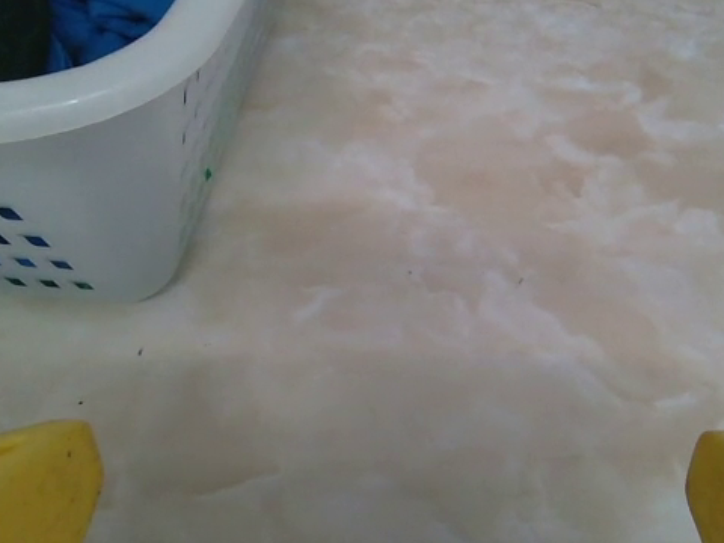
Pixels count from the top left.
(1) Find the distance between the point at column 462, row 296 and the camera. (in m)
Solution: Roughly 0.204 m
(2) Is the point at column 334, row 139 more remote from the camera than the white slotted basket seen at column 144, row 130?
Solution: Yes
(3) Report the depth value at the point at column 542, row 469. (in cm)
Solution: Roughly 16.4 cm
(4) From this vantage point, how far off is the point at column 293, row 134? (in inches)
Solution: Roughly 10.4 in
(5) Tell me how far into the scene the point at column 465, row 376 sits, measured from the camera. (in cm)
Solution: Roughly 18.4 cm
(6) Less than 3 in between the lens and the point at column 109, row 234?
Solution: No
